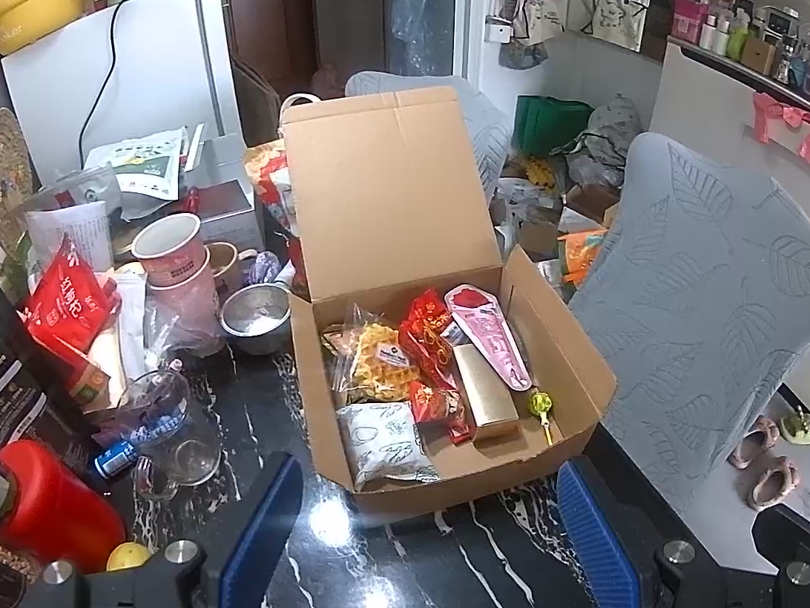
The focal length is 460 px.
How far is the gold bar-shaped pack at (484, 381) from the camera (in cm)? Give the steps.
Physical size ≈ 9.6 cm
Endpoints: (476, 349), (499, 436)
Size in pixels = √((499 − 476)² + (436 − 349)²) = 90 px
Distance from the camera = focal length × physical size ÷ size in pixels = 460 × 9.6 ÷ 90 = 49.1 cm
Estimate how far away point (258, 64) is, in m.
3.043
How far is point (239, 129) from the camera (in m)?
0.909
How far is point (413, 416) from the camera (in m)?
0.443
